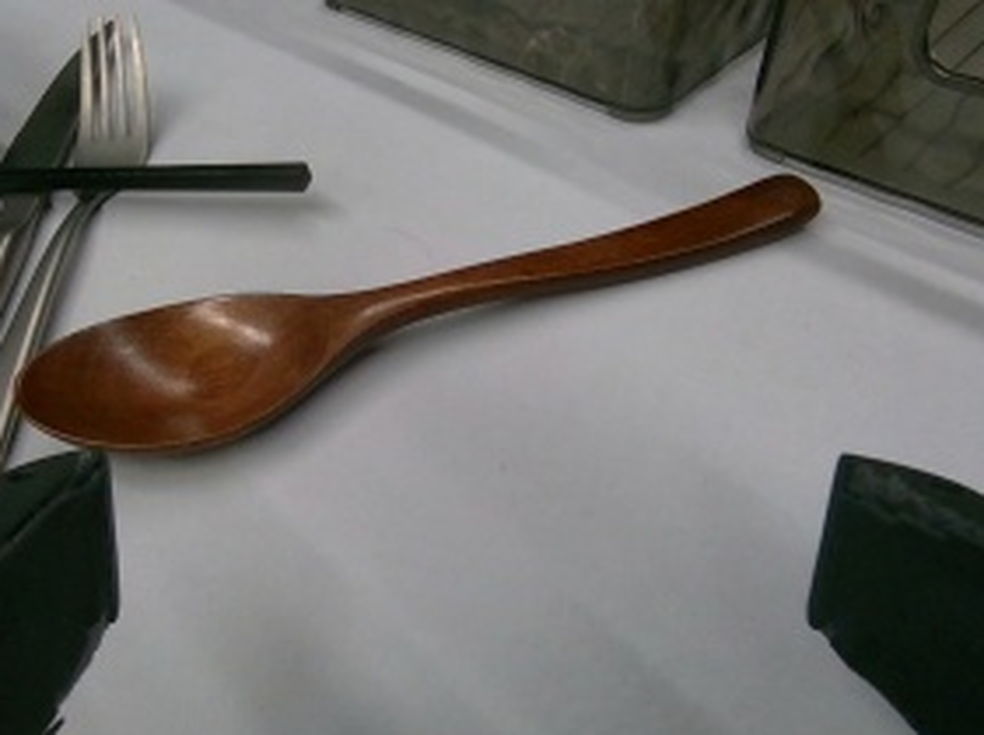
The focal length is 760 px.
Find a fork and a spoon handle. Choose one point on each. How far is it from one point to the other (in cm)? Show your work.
Fork: pixel (113, 75), depth ~ 26.3 cm
Spoon handle: pixel (765, 211), depth ~ 17.2 cm
Difference in the image plane ~ 19.5 cm
Depth difference = 26.3 - 17.2 = 9.1 cm
Straight-line distance = sqrt(difference in the image plane**2 + depth difference**2) = sqrt(19.5**2 + 9.1**2) = 21.5 cm
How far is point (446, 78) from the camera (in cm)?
23.4
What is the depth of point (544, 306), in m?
0.171
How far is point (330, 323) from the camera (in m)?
0.161
